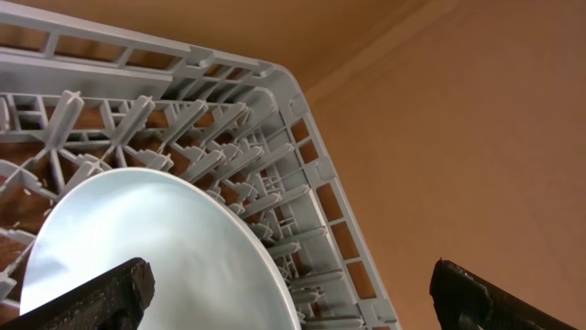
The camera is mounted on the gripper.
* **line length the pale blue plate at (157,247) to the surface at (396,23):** 46.1 cm
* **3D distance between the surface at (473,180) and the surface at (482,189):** 1.7 cm
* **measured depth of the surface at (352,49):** 49.4 cm
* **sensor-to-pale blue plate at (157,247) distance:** 16.7 cm
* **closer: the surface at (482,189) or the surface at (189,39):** the surface at (189,39)
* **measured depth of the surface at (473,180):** 43.2 cm
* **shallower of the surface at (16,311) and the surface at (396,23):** the surface at (16,311)
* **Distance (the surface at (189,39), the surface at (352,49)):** 28.5 cm
